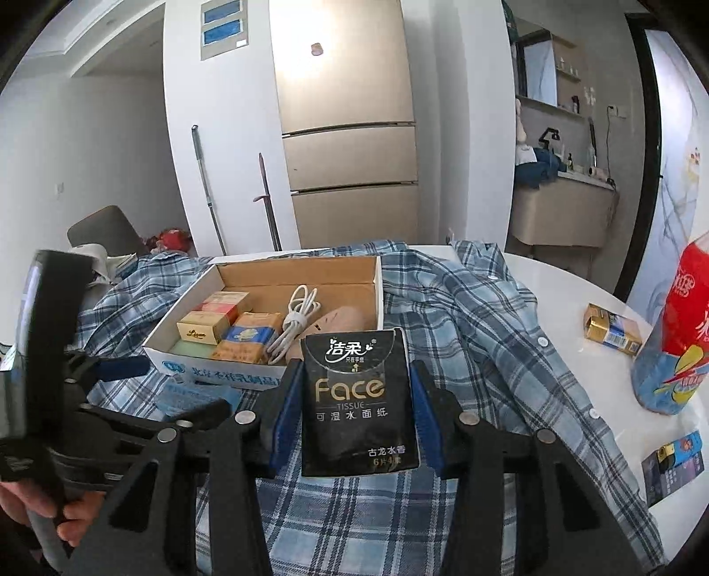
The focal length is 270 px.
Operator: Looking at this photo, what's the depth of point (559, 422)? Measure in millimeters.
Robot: 131
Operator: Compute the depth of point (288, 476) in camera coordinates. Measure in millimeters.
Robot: 158
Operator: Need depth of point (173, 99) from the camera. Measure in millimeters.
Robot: 1121
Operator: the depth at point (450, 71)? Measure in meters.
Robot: 0.925
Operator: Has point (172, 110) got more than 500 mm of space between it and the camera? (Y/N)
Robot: Y
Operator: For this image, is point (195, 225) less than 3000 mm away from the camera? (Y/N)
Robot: Y
